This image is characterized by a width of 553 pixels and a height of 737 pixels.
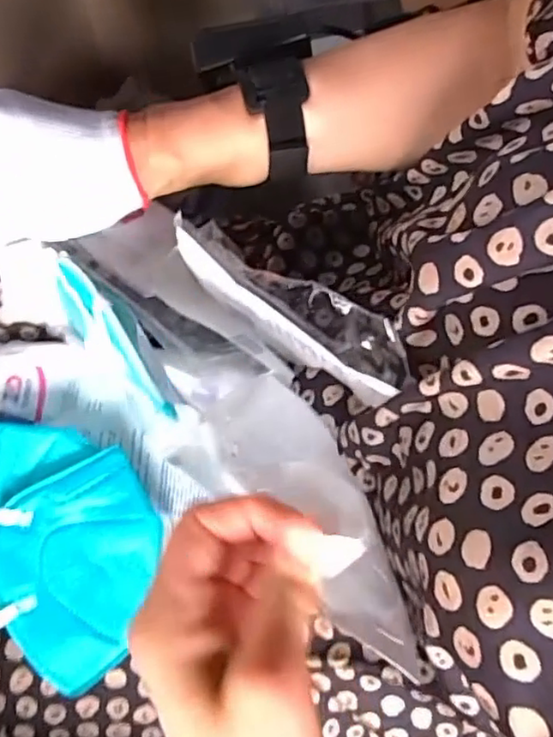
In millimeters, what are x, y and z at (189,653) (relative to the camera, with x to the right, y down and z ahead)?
(-30, 98, 223)

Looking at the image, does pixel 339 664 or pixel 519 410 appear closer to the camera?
pixel 519 410

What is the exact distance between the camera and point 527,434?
0.219 metres

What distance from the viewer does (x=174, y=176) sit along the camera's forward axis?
1.105 ft

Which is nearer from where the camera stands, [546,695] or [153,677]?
[546,695]

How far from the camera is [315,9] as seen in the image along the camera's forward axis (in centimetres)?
108.3

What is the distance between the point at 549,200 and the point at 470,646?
0.146 m

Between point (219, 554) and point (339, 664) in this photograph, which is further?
point (339, 664)

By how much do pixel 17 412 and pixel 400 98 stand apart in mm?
307

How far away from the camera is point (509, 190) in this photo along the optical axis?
22.8 centimetres

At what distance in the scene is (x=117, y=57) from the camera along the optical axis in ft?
2.407

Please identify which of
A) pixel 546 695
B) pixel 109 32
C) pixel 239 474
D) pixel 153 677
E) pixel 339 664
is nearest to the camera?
pixel 546 695

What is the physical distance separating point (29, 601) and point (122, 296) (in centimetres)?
19.6

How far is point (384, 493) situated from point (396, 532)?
0.105 feet

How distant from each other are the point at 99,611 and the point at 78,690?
0.049 metres

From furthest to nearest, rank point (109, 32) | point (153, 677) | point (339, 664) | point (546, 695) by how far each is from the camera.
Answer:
point (109, 32) > point (339, 664) > point (153, 677) > point (546, 695)

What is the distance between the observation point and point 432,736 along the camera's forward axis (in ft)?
1.229

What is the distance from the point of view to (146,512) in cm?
39.1

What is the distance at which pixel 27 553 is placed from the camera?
0.387 metres

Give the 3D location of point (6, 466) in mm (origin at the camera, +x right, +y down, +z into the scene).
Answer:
(-170, 61, 395)

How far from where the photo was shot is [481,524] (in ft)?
0.703

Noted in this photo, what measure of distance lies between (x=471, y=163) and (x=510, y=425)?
135mm

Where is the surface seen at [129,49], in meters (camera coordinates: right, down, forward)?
(-0.176, -0.384, 0.734)
